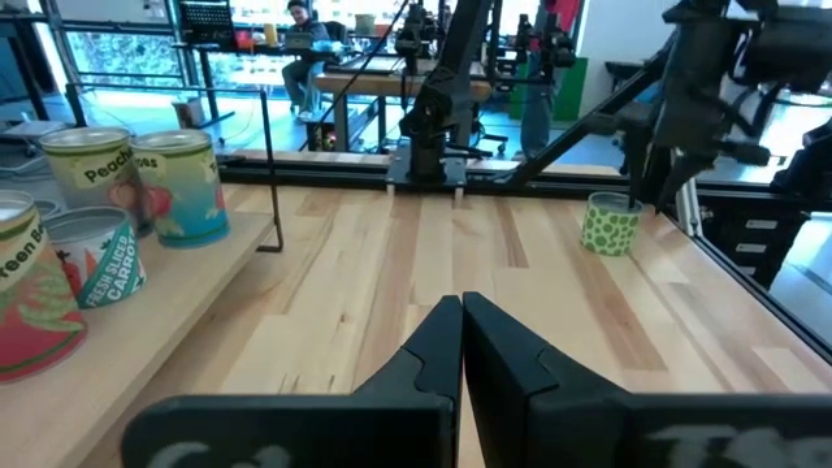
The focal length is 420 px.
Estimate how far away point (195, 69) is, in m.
3.774
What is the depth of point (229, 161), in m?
0.718
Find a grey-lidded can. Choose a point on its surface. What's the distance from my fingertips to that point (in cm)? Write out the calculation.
Where the fingertips would meet: pixel (459, 311), depth ≈ 11.0 cm
Grey-lidded can: pixel (91, 232), depth ≈ 31.6 cm
Forward = object depth − fingertip depth = 31.6 − 11.0 = 20.6 cm
Right of the fingertips ≈ -25.9 cm
Down from the fingertips ≈ -2.3 cm
Total distance = √(forward² + right² + down²) = √(20.6² + (-25.9)² + (-2.3)²) = 33.2 cm
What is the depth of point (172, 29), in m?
3.590
